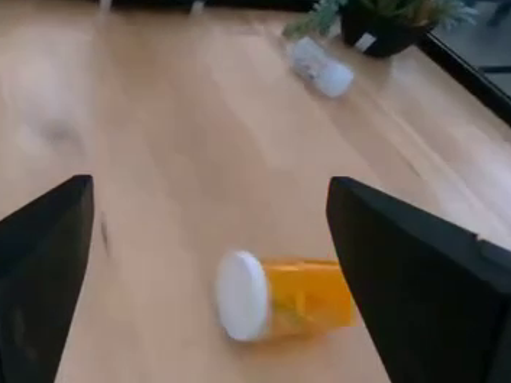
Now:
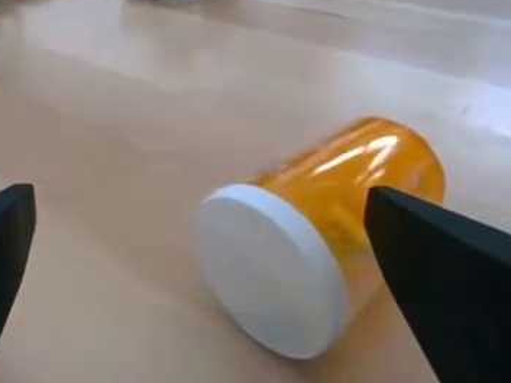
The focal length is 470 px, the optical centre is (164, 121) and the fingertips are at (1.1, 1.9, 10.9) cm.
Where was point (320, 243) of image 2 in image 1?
[267, 305]
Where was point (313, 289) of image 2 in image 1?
[254, 319]
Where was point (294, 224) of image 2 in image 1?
[261, 291]
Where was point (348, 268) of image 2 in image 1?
[274, 321]
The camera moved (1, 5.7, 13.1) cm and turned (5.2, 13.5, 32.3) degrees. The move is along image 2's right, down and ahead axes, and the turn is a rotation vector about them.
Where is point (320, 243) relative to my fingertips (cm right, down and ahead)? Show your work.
In image 1: (267, 305)
Lens distortion: small
Without the rotation = (267, 305) rotated by (-5.2, -13.5, -32.3) degrees = (254, 290)
Parallax in x = 254 - 320 = -66 px
Pixels from centre = 254 - 164 = 90 px
Depth = (focal length * move right - pixels from centre * move ahead) / parallax = (470 * 1 - 90 * 13.1) / (-66) = (470 - 1179) / (-66) = -709 / (-66) = 10.7 cm
Right of the camera = (x - centre x) * depth / focal length = (320 - 164) * 10.7 / 470 = 3.6 cm
Down from the camera = (y - centre y) * depth / focal length = (243 - 121) * 10.7 / 470 = 2.8 cm
Offset = (right, down, depth) - fingertips = (3.6, 2.8, 10.7) - (1.1, 1.9, 10.9) = (2.5, 0.9, -0.2) cm
Between the fingers? maybe
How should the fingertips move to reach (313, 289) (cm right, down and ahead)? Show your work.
In image 1: (254, 319)
Lens distortion: small
Without the rotation = (254, 319) rotated by (-5.2, -13.5, -32.3) degrees = (252, 310)
Parallax in x = 252 - 313 = -61 px
Pixels from centre = 252 - 164 = 88 px
Depth = (focal length * move right - pixels from centre * move ahead) / parallax = (470 * 1 - 88 * 13.1) / (-61) = (470 - 1152.8) / (-61) = -682.8 / (-61) = 11.2 cm
Right of the camera = (x - centre x) * depth / focal length = (313 - 164) * 11.2 / 470 = 3.6 cm
Down from the camera = (y - centre y) * depth / focal length = (289 - 121) * 11.2 / 470 = 4.0 cm
Offset = (right, down, depth) - fingertips = (3.6, 4.0, 11.2) - (1.1, 1.9, 10.9) = (2.5, 2.1, 0.3) cm
Between the fingers? no
